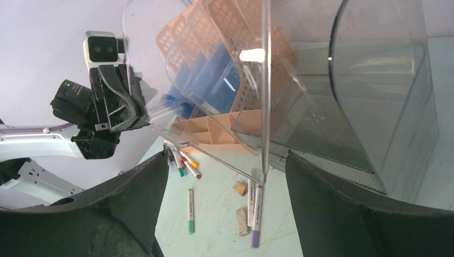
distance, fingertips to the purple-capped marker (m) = 0.360
